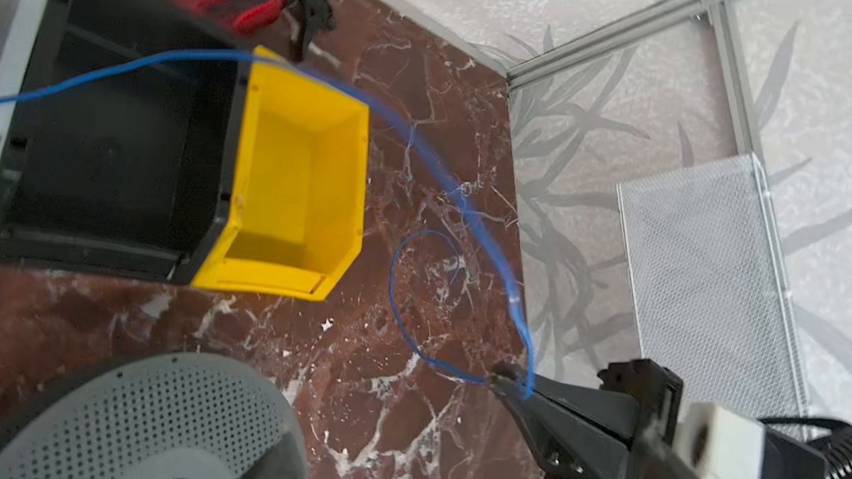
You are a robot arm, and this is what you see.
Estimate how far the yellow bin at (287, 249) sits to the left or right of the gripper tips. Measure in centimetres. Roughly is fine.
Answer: left 17 cm
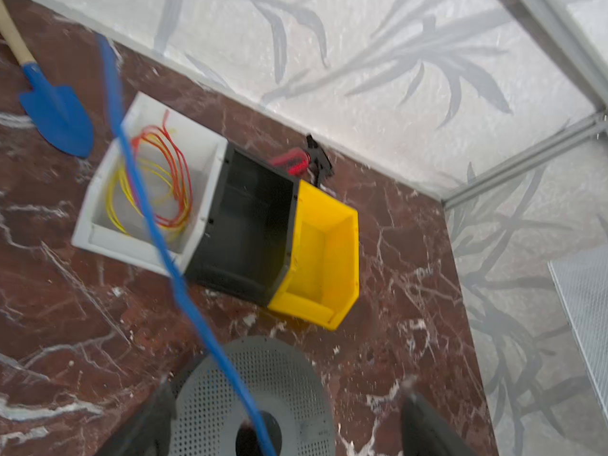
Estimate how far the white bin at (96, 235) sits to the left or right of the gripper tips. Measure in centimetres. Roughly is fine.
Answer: left 20 cm
